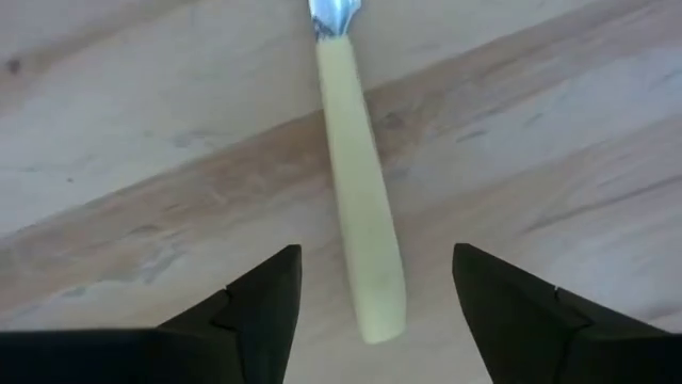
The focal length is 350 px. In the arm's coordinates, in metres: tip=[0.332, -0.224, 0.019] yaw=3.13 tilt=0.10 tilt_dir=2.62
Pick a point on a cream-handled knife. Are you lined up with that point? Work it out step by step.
Cream-handled knife: at (357, 203)
Where the gripper would land: (371, 242)
Gap right in the image ≈ -0.005 m
Gap up in the image ≈ 0.014 m
Image right, in the arm's axes = (cos(yaw), sin(yaw)) = (cos(3.13), sin(3.13)) = (-1.000, 0.012)
Image up, in the arm's axes = (-sin(yaw), cos(yaw)) = (-0.012, -1.000)
Move = gap right · image right + gap up · image up = -0.005 · (-1.000, 0.012) + 0.014 · (-0.012, -1.000) = (0.005, -0.014) m
Target = tip + move = (0.332, -0.224) + (0.005, -0.014) = (0.337, -0.238) m
Distance to move = √(0.005² + (-0.014)²) = 0.015 m
Lined up (within 0.02 m)? 0.015 < 0.02, so yes
